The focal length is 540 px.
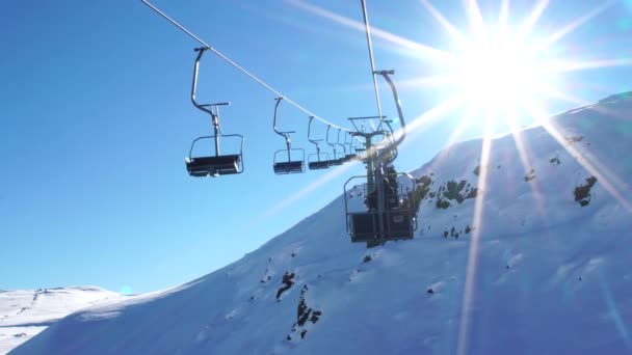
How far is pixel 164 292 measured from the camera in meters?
61.8

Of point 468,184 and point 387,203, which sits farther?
point 468,184

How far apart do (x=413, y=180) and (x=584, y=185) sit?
64.9 ft

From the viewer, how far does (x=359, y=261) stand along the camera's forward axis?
3219 cm

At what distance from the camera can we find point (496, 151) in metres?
40.9

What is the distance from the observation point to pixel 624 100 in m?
39.2

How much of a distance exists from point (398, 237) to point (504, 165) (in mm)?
25687

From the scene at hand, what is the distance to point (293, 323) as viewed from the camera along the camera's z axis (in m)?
27.2

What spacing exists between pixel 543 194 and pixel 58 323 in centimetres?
4855

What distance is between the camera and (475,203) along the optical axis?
32.9m

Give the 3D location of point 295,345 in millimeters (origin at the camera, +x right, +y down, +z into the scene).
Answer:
(-890, 7370, 23781)

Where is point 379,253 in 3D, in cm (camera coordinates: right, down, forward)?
(354, 423, 2998)

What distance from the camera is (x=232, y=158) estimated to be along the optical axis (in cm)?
1064

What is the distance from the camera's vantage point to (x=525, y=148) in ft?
125

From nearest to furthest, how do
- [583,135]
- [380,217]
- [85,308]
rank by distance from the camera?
[380,217] < [583,135] < [85,308]

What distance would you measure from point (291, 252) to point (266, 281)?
4689mm

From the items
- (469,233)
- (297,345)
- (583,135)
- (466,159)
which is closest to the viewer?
(297,345)

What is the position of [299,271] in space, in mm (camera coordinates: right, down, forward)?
(-1109, 6475, 37281)

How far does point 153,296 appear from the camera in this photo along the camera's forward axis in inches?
2379

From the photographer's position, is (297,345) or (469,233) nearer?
(297,345)

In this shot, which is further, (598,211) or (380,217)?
(598,211)

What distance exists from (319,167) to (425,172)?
2598cm

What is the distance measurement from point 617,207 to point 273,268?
91.4 feet
